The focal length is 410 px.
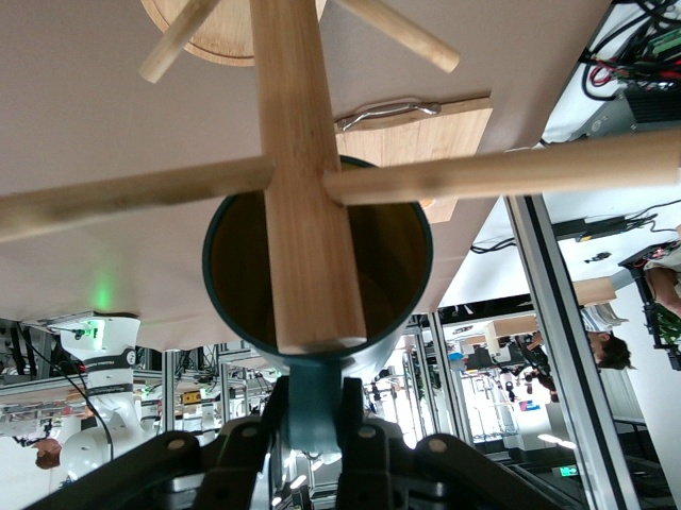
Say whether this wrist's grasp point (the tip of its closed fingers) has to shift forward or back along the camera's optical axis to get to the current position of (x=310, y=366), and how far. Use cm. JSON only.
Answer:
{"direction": "back", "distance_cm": 3.9}

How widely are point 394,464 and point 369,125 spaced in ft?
1.402

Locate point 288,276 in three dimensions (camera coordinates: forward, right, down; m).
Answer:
(0.110, -0.015, 0.005)

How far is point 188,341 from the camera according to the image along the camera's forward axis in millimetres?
1650

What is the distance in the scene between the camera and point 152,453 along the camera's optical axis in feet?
0.347

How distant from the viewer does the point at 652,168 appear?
7.4 centimetres

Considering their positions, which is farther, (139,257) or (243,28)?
(139,257)

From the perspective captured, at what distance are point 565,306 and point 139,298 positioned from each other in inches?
36.91

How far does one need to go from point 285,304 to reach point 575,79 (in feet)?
1.728

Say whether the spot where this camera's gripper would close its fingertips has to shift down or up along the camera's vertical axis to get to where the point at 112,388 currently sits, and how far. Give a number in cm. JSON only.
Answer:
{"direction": "down", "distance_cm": 27.5}

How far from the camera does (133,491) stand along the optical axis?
3.67 inches

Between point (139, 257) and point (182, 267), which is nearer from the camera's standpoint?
point (139, 257)

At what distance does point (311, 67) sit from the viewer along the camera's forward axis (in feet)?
0.424

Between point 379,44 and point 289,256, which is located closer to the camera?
point 289,256

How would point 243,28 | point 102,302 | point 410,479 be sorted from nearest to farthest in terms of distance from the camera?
point 410,479, point 243,28, point 102,302

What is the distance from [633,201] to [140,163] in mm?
965

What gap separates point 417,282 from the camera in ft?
0.486

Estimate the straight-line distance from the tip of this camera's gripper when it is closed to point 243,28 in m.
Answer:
0.315

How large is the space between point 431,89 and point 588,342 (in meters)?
0.365

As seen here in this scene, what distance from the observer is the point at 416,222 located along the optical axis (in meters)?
0.145

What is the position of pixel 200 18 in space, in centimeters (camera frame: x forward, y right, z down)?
(19.0, -6.7, -11.2)

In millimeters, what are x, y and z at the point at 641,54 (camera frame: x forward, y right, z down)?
(439, 319, -220)

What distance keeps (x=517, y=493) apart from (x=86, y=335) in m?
1.241

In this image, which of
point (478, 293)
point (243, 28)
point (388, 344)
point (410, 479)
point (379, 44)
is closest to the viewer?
point (410, 479)

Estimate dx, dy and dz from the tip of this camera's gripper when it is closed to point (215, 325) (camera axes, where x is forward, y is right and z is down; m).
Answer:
(1.279, -0.440, 0.170)

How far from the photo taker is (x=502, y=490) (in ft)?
0.303

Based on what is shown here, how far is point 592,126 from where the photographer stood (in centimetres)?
56.5
